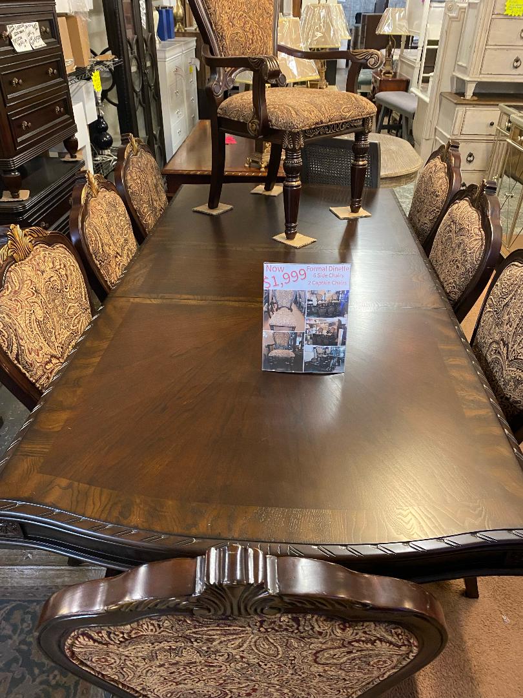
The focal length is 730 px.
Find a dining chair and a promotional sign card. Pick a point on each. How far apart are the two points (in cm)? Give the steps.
Dining chair: at (468, 245), depth ≈ 244.3 cm
Promotional sign card: at (305, 317), depth ≈ 197.4 cm
Offset in the image plane ≈ 62.7 cm
Depth offset = 244.3 - 197.4 = 46.9 cm
Distance = √(offset in the image plane² + depth offset²) = √(62.7² + 46.9²) = 78.3 cm
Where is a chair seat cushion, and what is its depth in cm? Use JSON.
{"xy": [299, 108], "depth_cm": 272.9}
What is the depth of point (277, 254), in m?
2.66
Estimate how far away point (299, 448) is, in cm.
180.3
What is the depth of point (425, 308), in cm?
230.5
